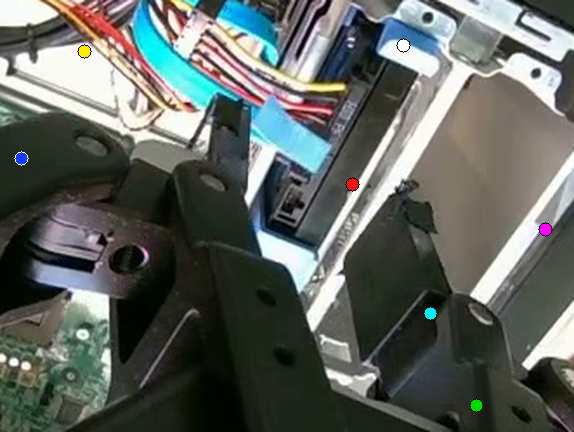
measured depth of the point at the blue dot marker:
9 centimetres.
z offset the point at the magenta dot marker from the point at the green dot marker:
12 centimetres.
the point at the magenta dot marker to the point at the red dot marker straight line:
6 centimetres.
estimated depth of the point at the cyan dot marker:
12 centimetres.
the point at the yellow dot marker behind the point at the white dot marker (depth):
16 centimetres.
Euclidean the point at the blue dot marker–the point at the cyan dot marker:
7 centimetres.
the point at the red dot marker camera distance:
22 centimetres.
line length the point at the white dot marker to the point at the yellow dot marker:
21 centimetres.
